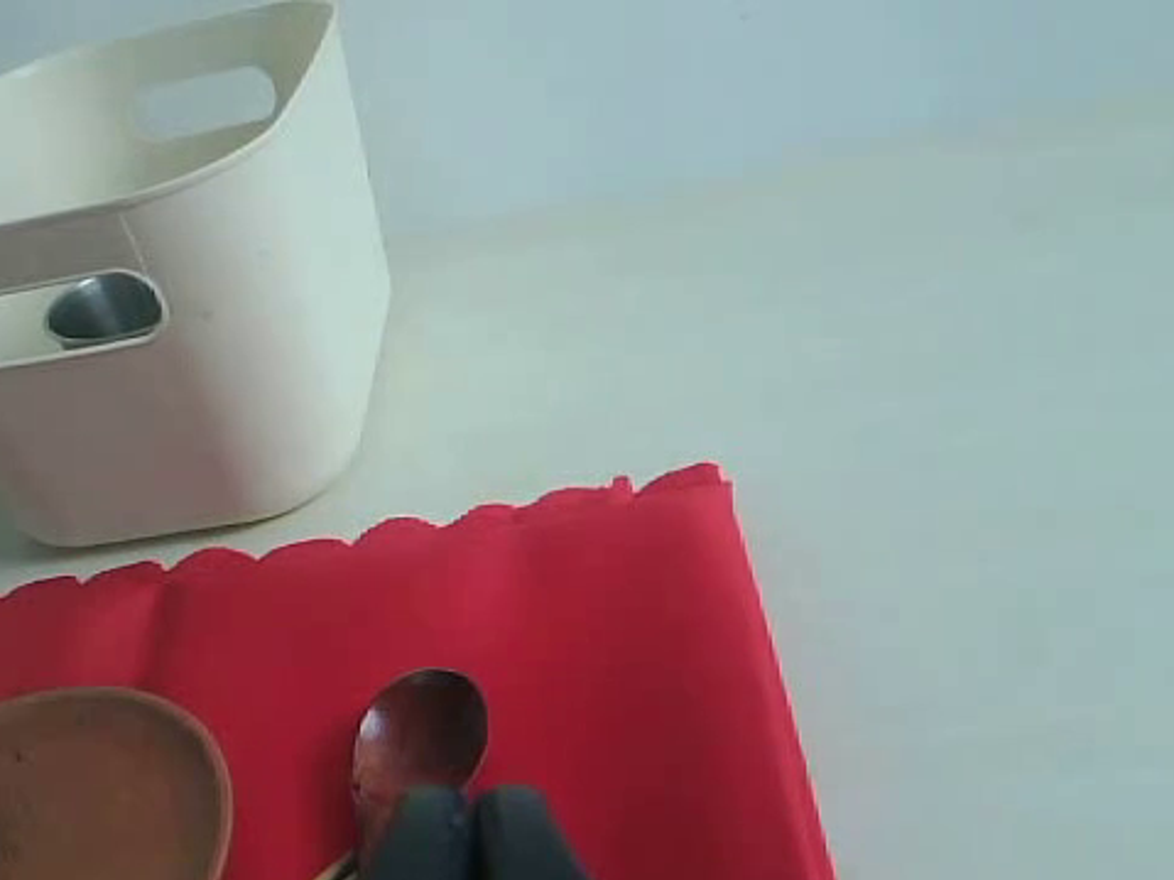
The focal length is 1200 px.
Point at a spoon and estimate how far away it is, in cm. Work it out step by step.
Location: (427, 724)
Edges: (353, 790), (480, 694)
Apparent size = √((480 - 353)² + (790 - 694)²) = 159 px
Physical size ≈ 4.6 cm
Depth = focal length · physical size / apparent size = 1200 · 4.6 / 159 = 34.7 cm
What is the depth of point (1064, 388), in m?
0.443
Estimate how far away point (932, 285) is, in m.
0.522
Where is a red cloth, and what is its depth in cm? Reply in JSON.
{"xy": [601, 614], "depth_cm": 38.8}
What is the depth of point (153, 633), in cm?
43.7
